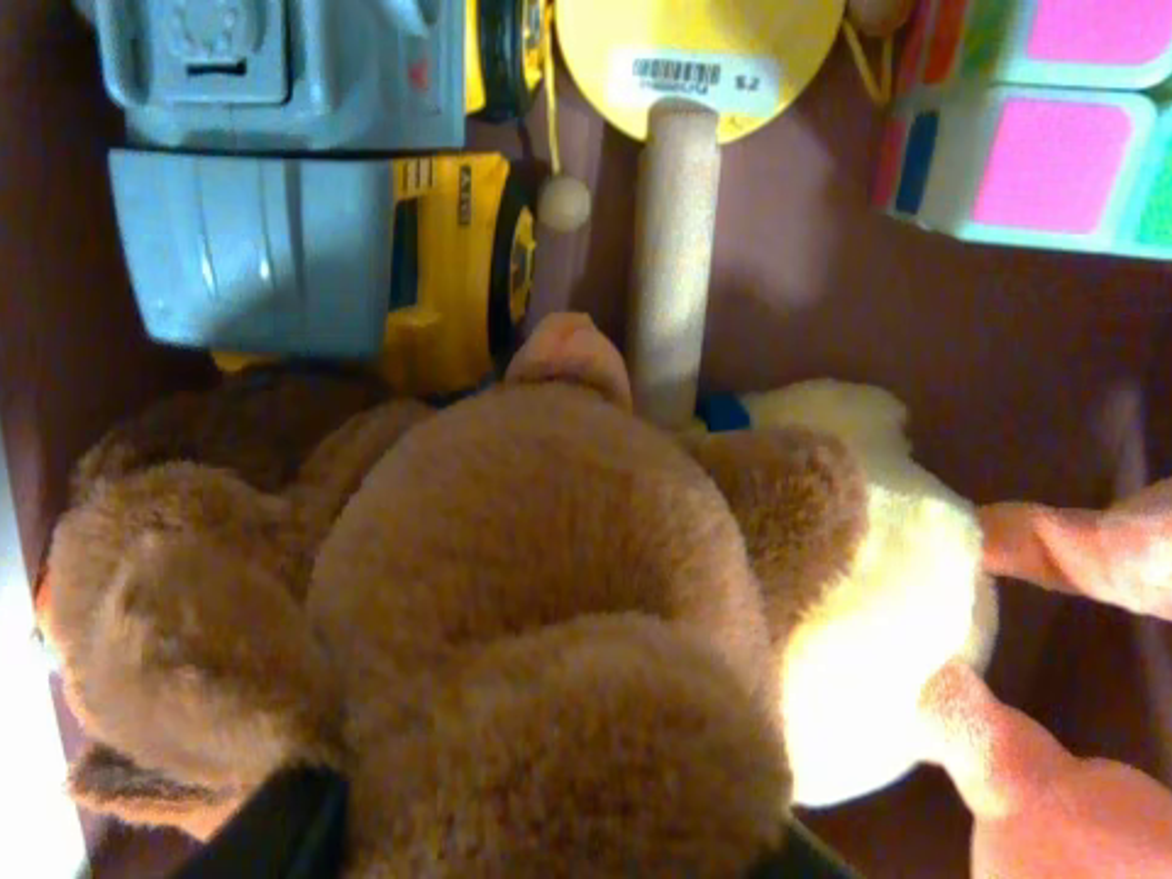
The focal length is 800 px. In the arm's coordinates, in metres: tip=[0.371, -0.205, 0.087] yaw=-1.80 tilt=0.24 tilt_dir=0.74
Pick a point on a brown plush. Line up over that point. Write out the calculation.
Brown plush: at (448, 601)
Spot straight below the gripper: (595, 461)
Offset right in the picture ≈ -0.003 m
Offset up in the picture ≈ 0.022 m, after correcting for the viewing angle (in raw pixels, the point is below the landing spot)
Picture right, in the arm's axes = (cos(yaw), sin(yaw)) = (cos(-1.80), sin(-1.80)) = (-0.227, -0.974)
Picture up, in the arm's axes = (-sin(yaw), cos(yaw)) = (0.974, -0.227)
Move = offset right × picture right + offset up × picture up = -0.003 × (-0.227, -0.974) + 0.022 × (0.974, -0.227) = (0.022, -0.002) m
New position = tip + move = (0.371, -0.205) + (0.022, -0.002) = (0.393, -0.207) m
Distance to move = √(0.022² + (-0.002)²) = 0.022 m
Lined up already (within 0.02 m)? 0.022 ≥ 0.02, so no
